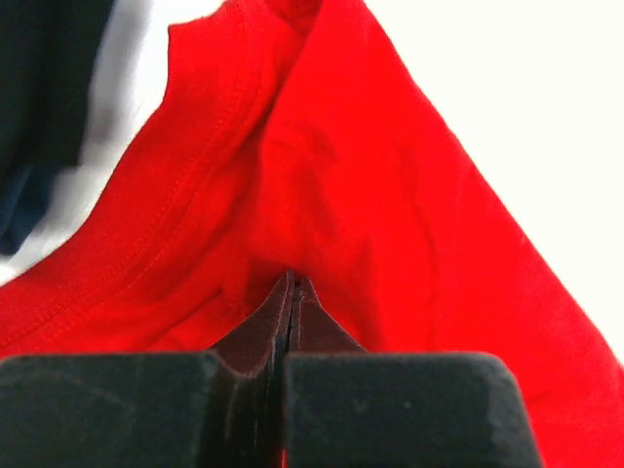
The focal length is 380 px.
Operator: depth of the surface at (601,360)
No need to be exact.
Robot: 18 centimetres
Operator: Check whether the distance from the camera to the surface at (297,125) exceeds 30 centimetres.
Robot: no
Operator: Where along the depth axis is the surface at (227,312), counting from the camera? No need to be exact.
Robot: 15 centimetres
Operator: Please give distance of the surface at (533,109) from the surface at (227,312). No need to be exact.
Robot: 15 centimetres
